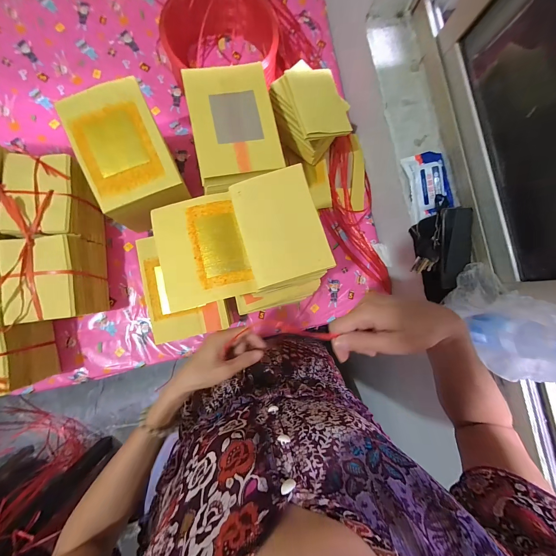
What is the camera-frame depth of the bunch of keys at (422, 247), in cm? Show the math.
Edge pixels: (424, 218), (428, 271)
True span across the view ≈ 11.8 cm
Span in pixels = sqrt((428 - 424)^2 + (271 - 218)^2) = 53 px
Focal length ≈ 250 px
Distance from the camera = focal length * true span / span in pixels = 250 * 11.8 / 53 = 55.7 cm
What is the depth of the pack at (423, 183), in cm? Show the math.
Edge pixels: (419, 154), (433, 214)
True span across the view ≈ 14.1 cm
Span in pixels = sqrt((433 - 419)^2 + (214 - 154)^2) = 62 px
Distance from the camera = focal length * true span / span in pixels = 250 * 14.1 / 62 = 56.9 cm
